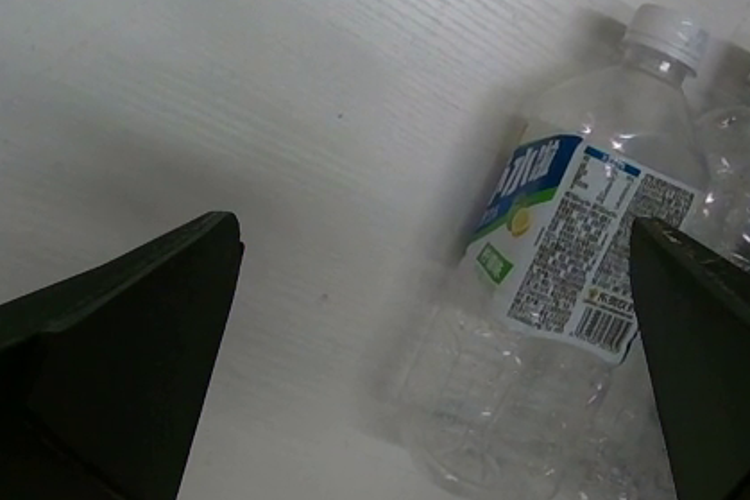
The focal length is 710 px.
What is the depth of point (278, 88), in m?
0.27
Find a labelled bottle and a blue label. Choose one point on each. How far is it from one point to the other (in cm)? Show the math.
Labelled bottle: at (514, 361), depth ≈ 25.2 cm
Blue label: at (530, 180), depth ≈ 25.8 cm
Difference in the image plane ≈ 6.5 cm
Depth difference = 25.8 - 25.2 = 0.6 cm
Distance = sqrt(difference in the image plane^2 + depth difference^2) = sqrt(6.5^2 + 0.6^2) = 6.5 cm
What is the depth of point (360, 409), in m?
0.30
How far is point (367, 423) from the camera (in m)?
0.31
